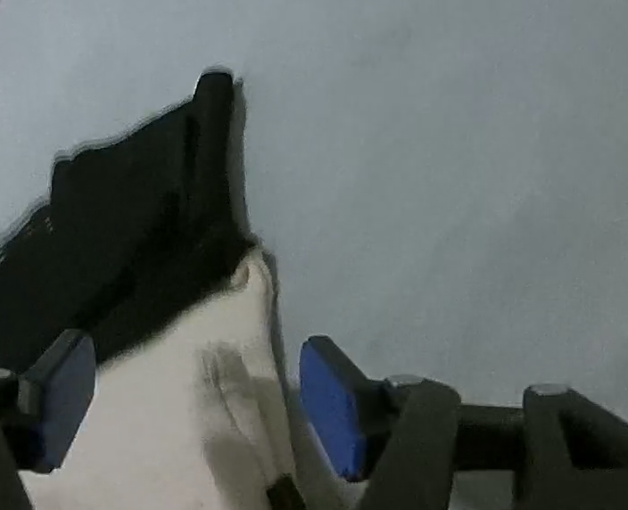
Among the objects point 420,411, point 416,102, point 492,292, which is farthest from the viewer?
point 416,102

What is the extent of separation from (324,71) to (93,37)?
1.270 ft

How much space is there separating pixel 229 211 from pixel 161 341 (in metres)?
0.068

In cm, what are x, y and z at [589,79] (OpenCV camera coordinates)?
(9.9, -5.8, 21.6)

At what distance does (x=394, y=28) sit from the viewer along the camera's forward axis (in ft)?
0.992

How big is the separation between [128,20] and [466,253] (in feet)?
1.549

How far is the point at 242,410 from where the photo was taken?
20.3 centimetres

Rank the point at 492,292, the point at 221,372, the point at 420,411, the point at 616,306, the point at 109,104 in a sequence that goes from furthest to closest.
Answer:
1. the point at 109,104
2. the point at 221,372
3. the point at 492,292
4. the point at 616,306
5. the point at 420,411

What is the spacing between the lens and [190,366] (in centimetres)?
24.1

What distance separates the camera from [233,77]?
0.373m

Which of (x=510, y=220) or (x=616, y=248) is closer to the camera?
(x=616, y=248)

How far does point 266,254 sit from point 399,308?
0.247 feet

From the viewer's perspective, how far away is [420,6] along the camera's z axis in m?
0.299

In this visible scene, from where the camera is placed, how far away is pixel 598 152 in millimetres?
199

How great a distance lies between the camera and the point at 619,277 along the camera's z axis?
17.3 cm

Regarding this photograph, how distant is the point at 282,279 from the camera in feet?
0.847

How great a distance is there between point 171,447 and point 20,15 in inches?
39.12

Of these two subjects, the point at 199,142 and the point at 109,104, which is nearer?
the point at 199,142

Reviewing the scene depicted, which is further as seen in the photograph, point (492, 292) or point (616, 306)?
point (492, 292)

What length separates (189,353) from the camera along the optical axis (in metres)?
0.248

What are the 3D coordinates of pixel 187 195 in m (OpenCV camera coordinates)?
(-0.059, -0.028, 0.306)

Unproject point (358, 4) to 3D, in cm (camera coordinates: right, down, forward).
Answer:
(2.6, -13.0, 33.3)

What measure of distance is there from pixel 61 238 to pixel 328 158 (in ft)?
0.577
